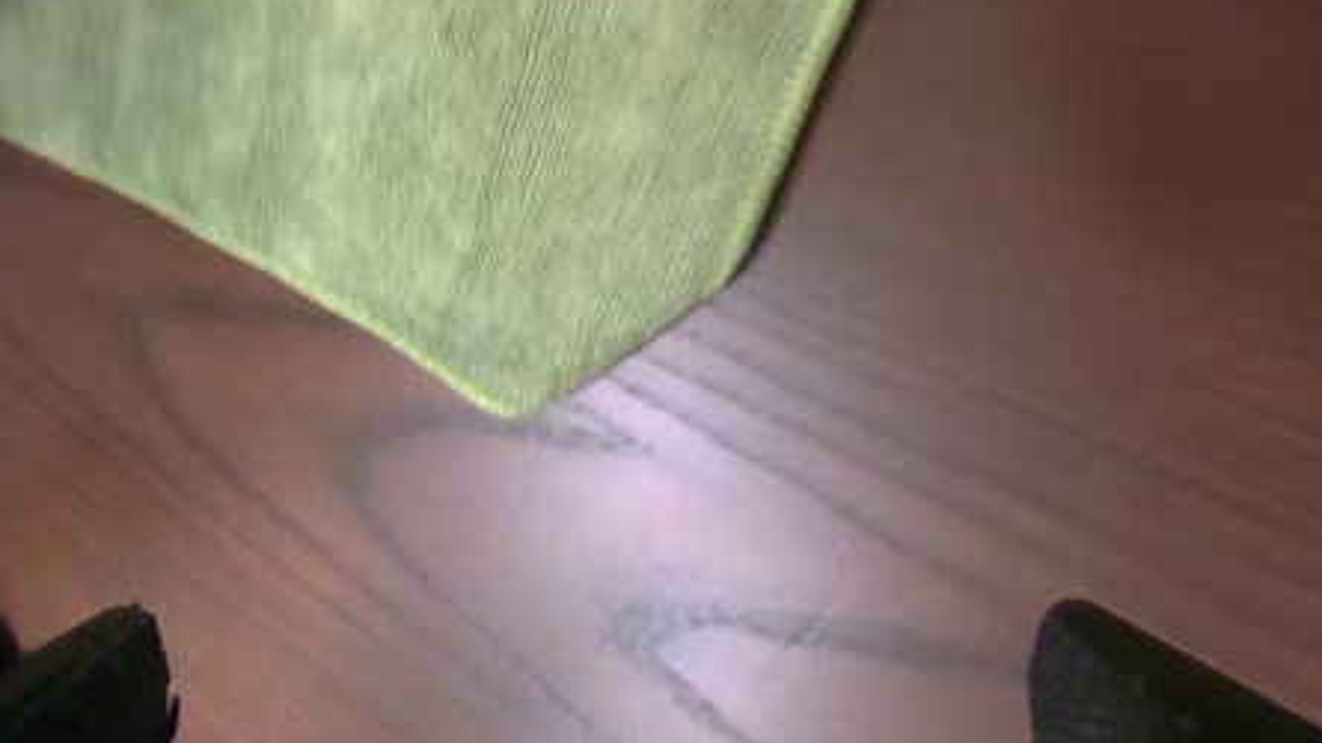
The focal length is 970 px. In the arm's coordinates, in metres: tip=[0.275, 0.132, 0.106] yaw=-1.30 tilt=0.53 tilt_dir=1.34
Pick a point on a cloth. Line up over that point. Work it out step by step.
Cloth: pixel (420, 31)
Where the gripper would land: (858, 400)
Error right in the image ≈ -0.111 m
Error up in the image ≈ 0.080 m
Image right, in the arm's axes = (cos(yaw), sin(yaw)) = (cos(-1.30), sin(-1.30)) = (0.267, -0.964)
Image up, in the arm's axes = (-sin(yaw), cos(yaw)) = (0.964, 0.267)
Move = error right * image right + error up * image up = -0.111 * (0.267, -0.964) + 0.080 * (0.964, 0.267) = (0.047, 0.128) m
New position = tip + move = (0.275, 0.132) + (0.047, 0.128) = (0.322, 0.260) m
Distance to move = sqrt(0.047^2 + 0.128^2) = 0.136 m
Lined up before the move (within 0.02 m)? 0.136 >= 0.02, so no
